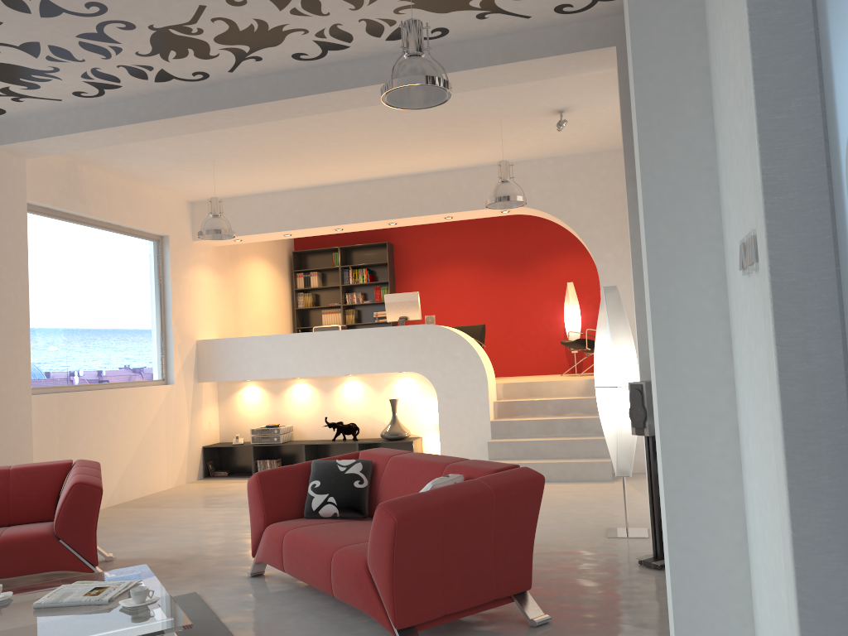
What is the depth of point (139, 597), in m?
3.269
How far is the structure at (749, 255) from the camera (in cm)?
156.1
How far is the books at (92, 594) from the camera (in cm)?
345.6
